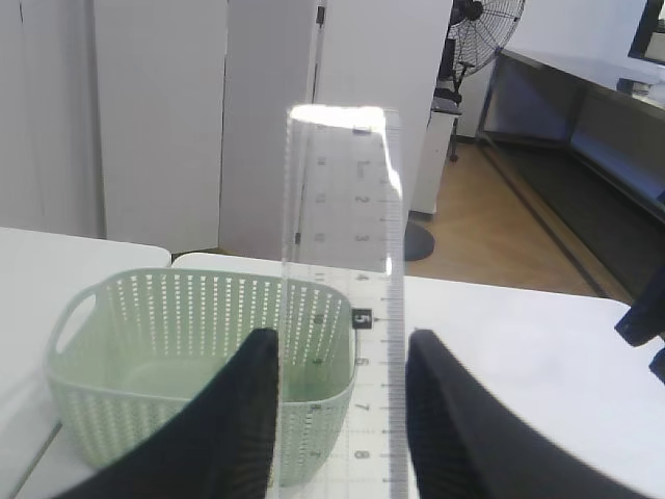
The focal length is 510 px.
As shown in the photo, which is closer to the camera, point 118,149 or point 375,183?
point 375,183

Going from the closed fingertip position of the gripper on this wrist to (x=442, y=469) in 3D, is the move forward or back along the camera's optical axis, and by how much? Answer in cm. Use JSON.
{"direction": "back", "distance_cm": 3.3}

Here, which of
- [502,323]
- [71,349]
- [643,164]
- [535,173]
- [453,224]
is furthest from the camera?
[535,173]

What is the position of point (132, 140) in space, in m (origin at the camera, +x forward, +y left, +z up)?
(1.688, 0.658, 0.301)

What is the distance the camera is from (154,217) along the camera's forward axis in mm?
1857

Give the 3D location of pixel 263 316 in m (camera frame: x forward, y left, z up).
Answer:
(0.473, 0.064, -0.078)

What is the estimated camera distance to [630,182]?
3.745 metres

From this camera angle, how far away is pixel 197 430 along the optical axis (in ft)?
0.255

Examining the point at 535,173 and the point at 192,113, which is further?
the point at 535,173

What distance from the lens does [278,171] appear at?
67.13 inches

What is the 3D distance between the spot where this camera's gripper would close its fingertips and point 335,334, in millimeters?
8

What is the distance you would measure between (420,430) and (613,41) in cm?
495.3

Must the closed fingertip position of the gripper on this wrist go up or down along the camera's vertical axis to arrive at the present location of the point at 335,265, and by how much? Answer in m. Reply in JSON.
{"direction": "up", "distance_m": 0.024}

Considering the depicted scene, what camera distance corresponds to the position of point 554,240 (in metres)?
2.881

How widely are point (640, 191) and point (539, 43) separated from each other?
1.416 m

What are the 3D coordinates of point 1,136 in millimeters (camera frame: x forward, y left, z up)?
(1232, 791, 229)

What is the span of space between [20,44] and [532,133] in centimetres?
428.2

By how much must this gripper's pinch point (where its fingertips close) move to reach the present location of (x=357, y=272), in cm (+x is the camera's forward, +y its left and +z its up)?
(0.6, -0.4, 2.2)

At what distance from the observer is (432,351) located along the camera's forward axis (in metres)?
0.103

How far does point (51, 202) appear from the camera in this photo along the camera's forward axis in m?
1.499

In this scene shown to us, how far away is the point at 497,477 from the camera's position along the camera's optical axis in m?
0.064

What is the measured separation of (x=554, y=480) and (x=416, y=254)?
7.921ft

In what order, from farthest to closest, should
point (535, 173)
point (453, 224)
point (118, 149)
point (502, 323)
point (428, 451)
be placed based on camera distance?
point (535, 173) > point (453, 224) > point (118, 149) > point (502, 323) > point (428, 451)

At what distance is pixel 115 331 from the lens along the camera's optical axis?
44.6cm

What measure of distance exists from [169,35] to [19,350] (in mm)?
1345

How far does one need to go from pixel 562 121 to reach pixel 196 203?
3714 mm
